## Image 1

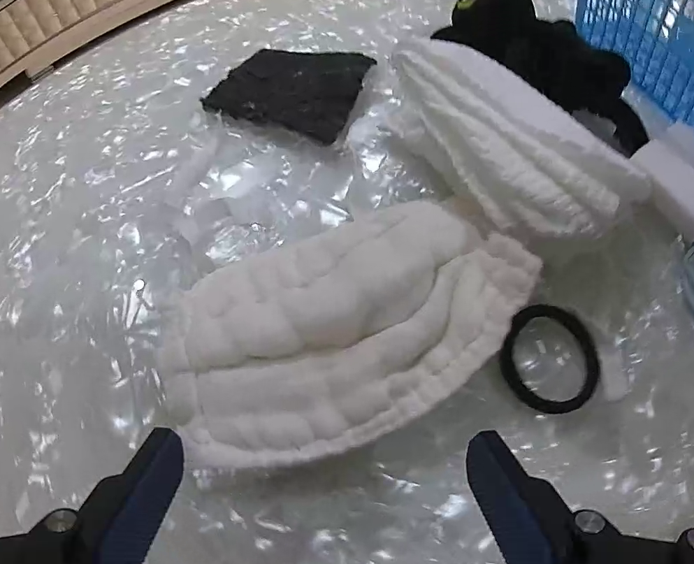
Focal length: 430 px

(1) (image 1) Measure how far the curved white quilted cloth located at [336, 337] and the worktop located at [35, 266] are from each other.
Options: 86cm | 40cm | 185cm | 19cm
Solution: 19cm
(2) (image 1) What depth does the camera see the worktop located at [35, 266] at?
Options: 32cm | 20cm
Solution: 20cm
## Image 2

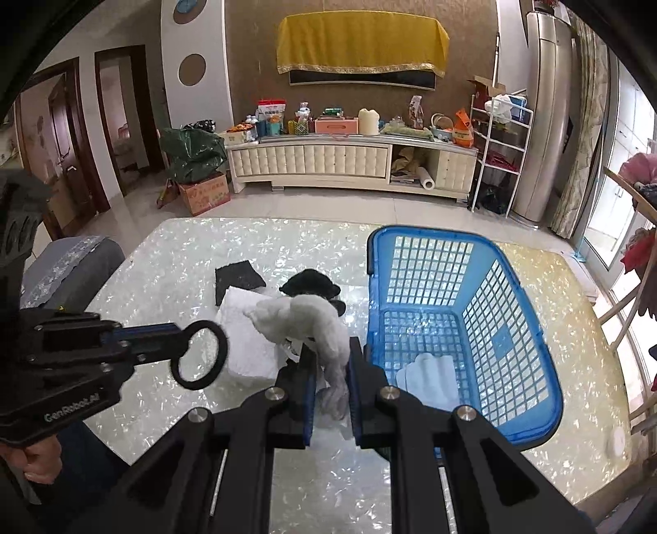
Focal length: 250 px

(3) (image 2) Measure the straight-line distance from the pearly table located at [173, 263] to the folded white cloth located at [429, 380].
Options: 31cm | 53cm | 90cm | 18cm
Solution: 53cm
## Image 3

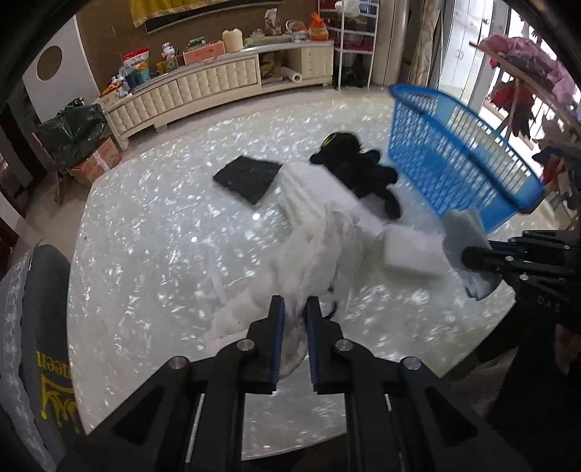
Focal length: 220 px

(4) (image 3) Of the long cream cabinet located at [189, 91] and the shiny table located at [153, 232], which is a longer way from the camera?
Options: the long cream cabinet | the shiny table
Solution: the long cream cabinet
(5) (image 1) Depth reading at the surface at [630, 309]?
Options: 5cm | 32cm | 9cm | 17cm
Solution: 17cm
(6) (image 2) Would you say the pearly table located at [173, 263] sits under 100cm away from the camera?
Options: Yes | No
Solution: Yes
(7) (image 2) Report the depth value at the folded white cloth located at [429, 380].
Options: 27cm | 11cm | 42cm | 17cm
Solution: 27cm
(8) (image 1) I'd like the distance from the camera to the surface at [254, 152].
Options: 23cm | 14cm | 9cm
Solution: 23cm
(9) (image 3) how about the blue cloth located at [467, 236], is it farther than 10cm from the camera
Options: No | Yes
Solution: Yes
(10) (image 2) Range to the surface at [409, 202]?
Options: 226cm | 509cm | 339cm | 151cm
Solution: 151cm
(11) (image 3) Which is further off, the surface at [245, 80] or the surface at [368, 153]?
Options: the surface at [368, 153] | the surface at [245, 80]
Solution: the surface at [245, 80]
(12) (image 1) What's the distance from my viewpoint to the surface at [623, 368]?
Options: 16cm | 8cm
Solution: 16cm
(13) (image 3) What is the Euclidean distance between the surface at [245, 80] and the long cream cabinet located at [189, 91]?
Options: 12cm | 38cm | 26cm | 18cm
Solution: 38cm
